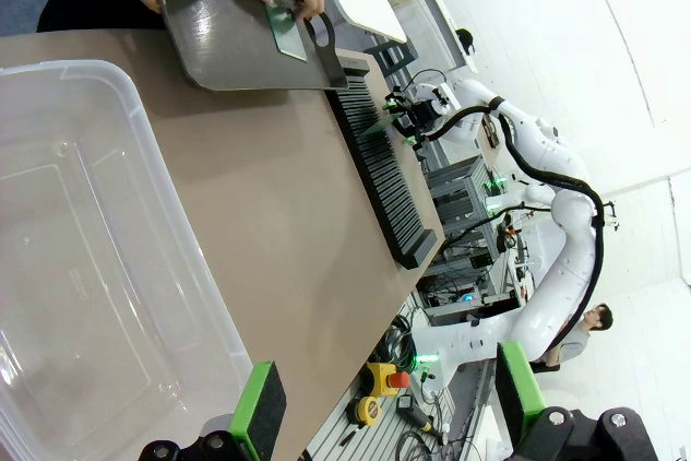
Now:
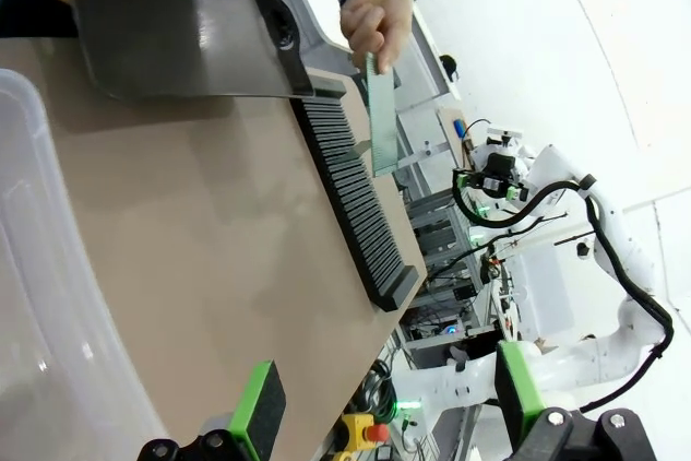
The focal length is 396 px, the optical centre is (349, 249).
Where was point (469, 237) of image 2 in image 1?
[486, 207]
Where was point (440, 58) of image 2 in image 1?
[456, 32]
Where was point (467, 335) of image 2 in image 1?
[483, 303]
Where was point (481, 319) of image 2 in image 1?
[497, 287]
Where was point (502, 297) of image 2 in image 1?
[518, 266]
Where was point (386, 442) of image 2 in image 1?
[407, 392]
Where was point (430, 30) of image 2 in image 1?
[446, 4]
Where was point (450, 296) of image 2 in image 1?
[467, 265]
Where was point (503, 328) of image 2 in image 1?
[518, 296]
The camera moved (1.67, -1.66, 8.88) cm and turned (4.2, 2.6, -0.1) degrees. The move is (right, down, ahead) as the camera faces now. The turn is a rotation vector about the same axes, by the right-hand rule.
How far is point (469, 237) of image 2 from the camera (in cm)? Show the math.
Match in image 1: (486, 207)
Lens distortion: small
Without the rotation = (486, 207) rotated by (-4.2, -2.6, 0.1) degrees = (466, 237)
Parallax in x = 466 - 469 = -3 px, too small to triangulate
Depth by eye ~ 246.1 cm
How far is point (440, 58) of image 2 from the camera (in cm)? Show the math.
Match in image 1: (456, 32)
Lens distortion: too large to triangulate
Depth by eye ~ 294.2 cm
